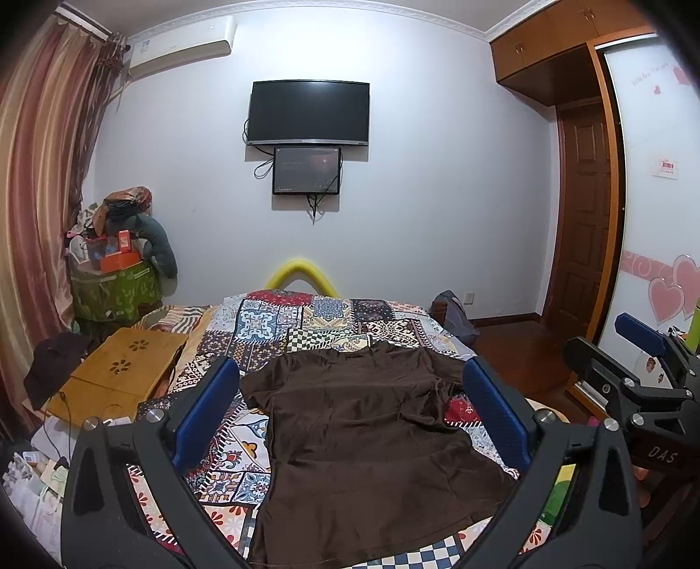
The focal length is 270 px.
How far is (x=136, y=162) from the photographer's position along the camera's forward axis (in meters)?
1.291

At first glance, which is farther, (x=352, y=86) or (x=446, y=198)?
(x=446, y=198)

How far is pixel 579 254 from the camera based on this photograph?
1599mm

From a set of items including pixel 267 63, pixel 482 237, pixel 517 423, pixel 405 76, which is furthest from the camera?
pixel 482 237

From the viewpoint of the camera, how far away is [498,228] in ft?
6.028

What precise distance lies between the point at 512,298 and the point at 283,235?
1.928 meters

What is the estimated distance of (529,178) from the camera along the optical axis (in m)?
1.757

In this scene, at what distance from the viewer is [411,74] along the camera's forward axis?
4.637 feet

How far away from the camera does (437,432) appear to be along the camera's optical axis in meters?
0.384

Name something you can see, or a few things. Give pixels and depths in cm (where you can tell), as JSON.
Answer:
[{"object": "patchwork quilt", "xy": [306, 324]}, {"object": "wooden lap desk", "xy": [117, 376]}, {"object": "brown T-shirt", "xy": [362, 442], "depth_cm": 35.5}]

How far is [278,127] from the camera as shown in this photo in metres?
1.366

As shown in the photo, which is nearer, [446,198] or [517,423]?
[517,423]

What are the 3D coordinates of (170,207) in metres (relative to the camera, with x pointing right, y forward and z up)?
(-1.193, 1.440, 0.498)

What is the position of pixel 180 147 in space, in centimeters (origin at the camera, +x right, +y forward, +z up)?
(-111.7, 134.2, 88.5)

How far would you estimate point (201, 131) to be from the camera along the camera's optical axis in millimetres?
1339

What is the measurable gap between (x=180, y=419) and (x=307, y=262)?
5.393 ft

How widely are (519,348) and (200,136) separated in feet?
8.805

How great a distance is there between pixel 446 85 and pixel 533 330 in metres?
2.121
